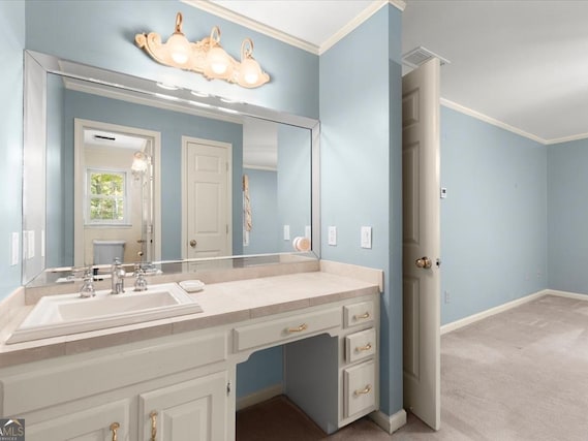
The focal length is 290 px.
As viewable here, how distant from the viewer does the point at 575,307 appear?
4.13 meters

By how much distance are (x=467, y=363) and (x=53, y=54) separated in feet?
11.3

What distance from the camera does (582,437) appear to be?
164cm

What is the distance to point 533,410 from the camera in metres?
1.88

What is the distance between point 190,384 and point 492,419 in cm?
183

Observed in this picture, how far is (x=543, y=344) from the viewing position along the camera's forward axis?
2.89 m

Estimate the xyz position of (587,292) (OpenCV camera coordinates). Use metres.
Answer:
(4.43, 1.09, 4.46)

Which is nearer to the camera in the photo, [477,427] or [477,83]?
[477,427]

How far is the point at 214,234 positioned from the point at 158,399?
96cm

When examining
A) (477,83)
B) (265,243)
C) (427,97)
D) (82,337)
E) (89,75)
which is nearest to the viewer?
(82,337)

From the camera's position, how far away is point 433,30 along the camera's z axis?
6.55ft

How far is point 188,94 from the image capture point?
1646mm

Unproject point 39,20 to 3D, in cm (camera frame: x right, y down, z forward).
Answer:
(-112, -89, 126)

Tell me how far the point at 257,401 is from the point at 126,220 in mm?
1433

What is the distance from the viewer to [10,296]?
1.07 metres

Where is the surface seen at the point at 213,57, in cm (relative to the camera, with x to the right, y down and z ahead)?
(-45, -92, 162)

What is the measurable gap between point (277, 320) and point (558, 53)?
295 centimetres

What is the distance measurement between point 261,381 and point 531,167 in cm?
502

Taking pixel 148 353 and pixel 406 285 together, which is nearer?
pixel 148 353

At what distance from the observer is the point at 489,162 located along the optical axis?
148 inches

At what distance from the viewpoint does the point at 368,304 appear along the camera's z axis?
64.7 inches

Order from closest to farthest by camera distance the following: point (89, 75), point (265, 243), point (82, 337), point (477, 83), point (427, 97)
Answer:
1. point (82, 337)
2. point (89, 75)
3. point (427, 97)
4. point (265, 243)
5. point (477, 83)

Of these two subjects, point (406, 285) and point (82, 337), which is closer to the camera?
point (82, 337)
